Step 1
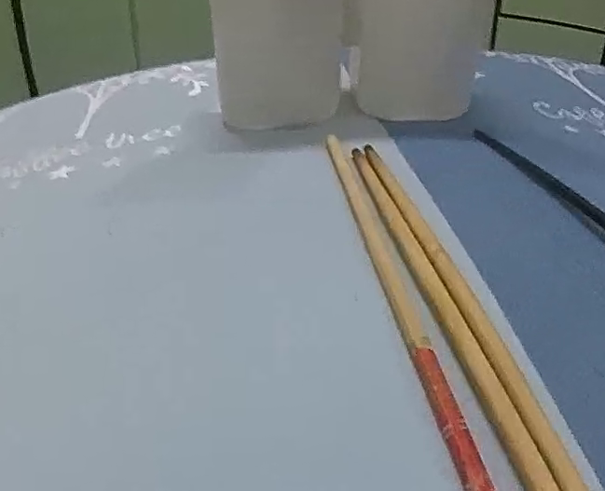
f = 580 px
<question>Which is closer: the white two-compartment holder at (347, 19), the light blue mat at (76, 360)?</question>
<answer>the light blue mat</answer>
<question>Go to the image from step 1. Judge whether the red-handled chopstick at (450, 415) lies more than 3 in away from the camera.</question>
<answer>yes</answer>
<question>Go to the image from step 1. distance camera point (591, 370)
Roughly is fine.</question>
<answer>6 in</answer>
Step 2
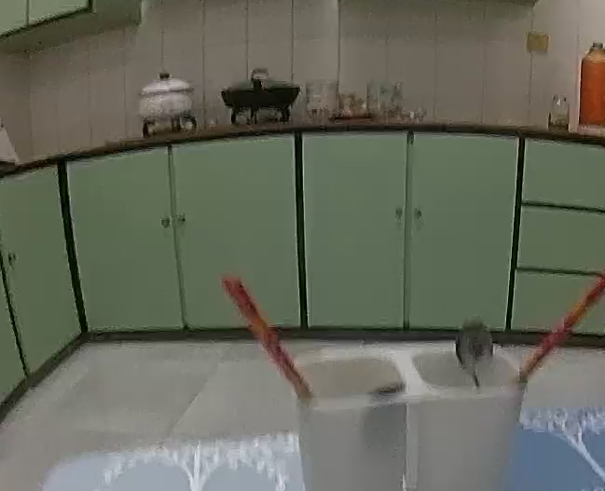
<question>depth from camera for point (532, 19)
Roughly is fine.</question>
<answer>86 in</answer>
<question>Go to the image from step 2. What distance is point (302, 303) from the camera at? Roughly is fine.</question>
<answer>82 in</answer>
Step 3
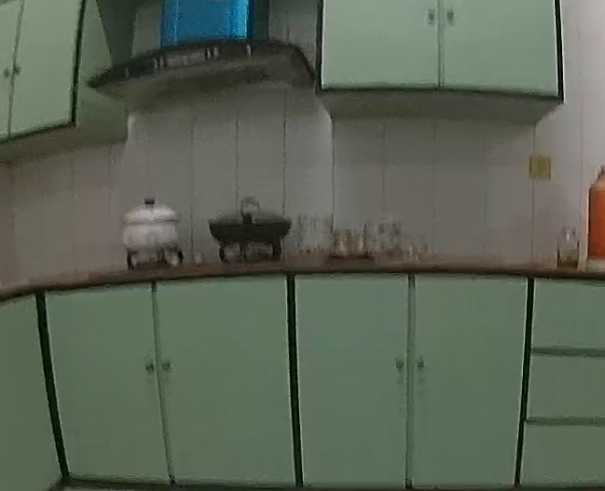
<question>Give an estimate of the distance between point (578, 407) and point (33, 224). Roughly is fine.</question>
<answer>97 in</answer>
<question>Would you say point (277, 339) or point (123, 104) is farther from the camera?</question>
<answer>point (123, 104)</answer>
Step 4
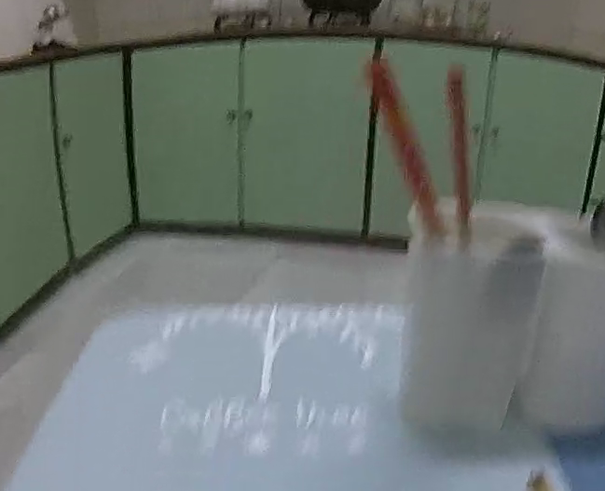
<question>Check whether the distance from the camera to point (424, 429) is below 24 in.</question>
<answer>yes</answer>
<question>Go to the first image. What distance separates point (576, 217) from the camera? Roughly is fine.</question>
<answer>9 in</answer>
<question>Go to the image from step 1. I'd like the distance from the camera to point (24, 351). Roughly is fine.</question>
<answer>7 in</answer>
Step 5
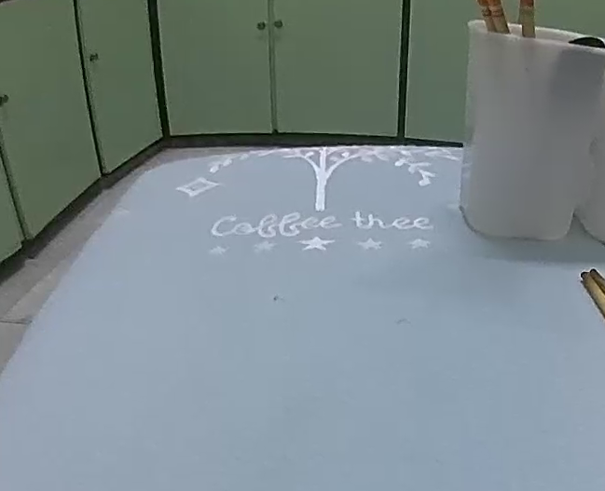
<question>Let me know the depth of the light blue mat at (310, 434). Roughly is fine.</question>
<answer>8 in</answer>
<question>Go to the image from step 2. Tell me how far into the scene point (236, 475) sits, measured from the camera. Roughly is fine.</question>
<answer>18 in</answer>
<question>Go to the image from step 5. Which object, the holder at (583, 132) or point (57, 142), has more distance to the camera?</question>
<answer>point (57, 142)</answer>
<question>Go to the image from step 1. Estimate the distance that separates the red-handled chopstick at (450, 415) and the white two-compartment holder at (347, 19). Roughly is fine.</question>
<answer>9 in</answer>
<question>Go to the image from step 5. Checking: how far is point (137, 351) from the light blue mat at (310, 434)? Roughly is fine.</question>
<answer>4 in</answer>
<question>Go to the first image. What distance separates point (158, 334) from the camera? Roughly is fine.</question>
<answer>7 in</answer>
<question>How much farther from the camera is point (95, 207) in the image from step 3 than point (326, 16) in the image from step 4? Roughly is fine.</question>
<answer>15 in</answer>
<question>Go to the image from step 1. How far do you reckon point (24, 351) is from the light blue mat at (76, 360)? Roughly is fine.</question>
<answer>1 in</answer>
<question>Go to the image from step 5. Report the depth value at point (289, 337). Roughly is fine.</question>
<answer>10 in</answer>
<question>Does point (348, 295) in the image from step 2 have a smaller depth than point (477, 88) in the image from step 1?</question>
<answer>no</answer>
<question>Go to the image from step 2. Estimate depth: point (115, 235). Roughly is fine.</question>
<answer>85 in</answer>
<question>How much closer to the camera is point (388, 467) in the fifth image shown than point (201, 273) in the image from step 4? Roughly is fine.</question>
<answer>68 in</answer>
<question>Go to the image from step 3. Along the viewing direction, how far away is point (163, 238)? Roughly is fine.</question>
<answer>83 in</answer>
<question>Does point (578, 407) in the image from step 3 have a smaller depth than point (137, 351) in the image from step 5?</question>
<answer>no</answer>
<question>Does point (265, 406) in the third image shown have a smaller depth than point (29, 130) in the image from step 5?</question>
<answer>no</answer>
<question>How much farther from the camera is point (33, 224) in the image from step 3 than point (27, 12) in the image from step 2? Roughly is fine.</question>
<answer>17 in</answer>
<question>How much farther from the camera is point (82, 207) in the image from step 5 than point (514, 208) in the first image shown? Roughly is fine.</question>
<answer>64 in</answer>
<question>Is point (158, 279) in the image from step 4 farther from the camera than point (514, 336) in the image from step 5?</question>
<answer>yes</answer>
